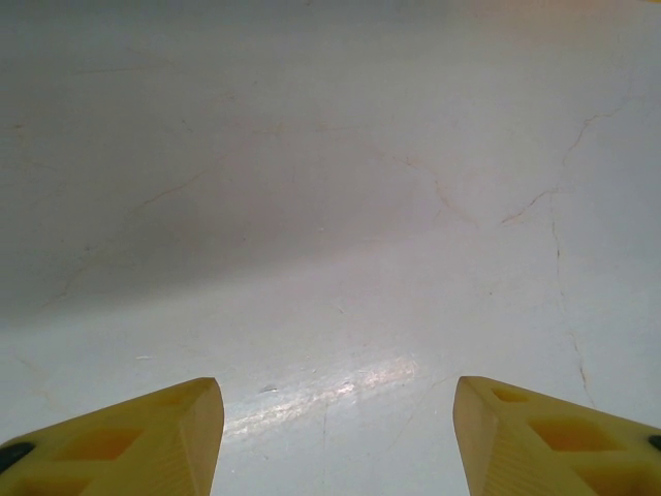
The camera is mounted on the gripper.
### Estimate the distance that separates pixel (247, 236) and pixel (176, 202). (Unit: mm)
~30mm

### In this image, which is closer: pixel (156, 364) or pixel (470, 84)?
Pixel (156, 364)

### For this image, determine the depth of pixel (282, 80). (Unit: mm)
~164mm

